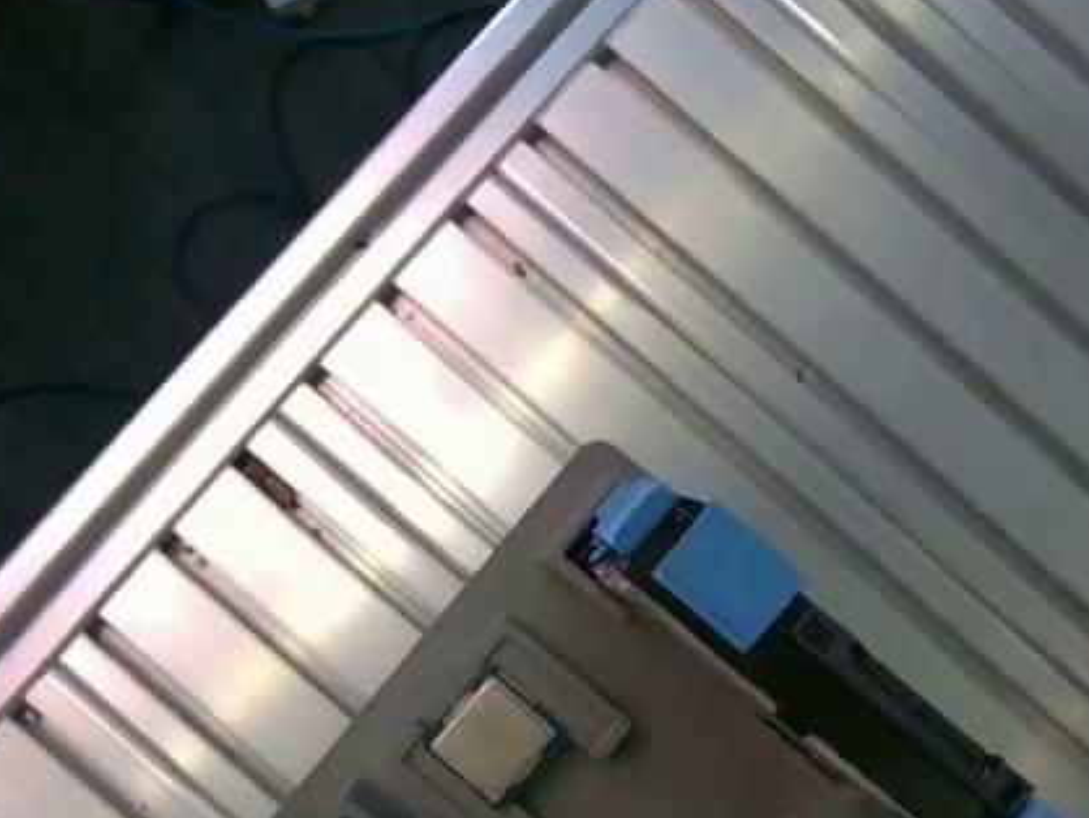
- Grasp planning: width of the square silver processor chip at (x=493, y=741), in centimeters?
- ~3.4 centimeters
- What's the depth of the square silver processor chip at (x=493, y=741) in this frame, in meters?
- ~0.351 meters
